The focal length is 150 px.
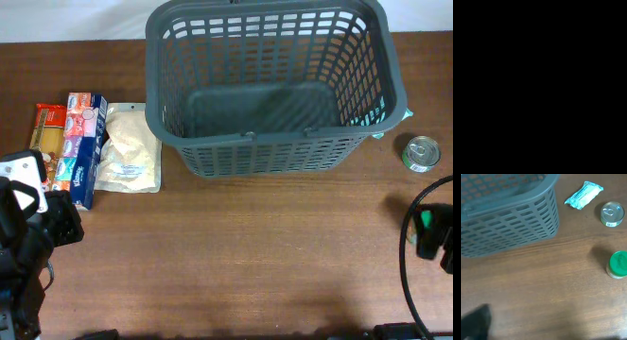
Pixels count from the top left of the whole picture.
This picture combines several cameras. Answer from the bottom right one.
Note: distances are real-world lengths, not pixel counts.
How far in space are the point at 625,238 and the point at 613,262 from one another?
0.14 metres

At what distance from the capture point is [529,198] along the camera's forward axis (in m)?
0.24

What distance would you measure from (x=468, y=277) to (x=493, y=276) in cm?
9.7

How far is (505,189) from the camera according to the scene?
0.57 metres

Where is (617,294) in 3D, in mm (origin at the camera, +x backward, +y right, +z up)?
(-423, 219, -113)

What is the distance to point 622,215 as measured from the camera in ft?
1.45

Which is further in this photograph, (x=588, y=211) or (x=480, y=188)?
(x=480, y=188)

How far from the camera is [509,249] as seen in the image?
54.9 cm

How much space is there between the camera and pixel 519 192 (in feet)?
1.85

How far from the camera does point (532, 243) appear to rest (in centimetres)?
53.6

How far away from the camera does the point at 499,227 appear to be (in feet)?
1.14

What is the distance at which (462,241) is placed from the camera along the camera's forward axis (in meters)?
0.39

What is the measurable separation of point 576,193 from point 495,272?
0.39 metres

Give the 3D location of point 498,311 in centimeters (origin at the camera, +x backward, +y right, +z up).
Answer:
(-51.1, -14.7, -17.6)

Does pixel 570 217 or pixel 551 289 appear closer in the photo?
pixel 551 289

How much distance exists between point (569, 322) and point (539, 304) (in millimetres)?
106

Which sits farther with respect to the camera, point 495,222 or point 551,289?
point 551,289

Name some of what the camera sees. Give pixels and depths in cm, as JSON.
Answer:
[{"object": "green-lidded jar", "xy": [621, 264], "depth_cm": 36.2}, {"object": "small teal-white packet", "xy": [584, 194], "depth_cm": 49.1}]
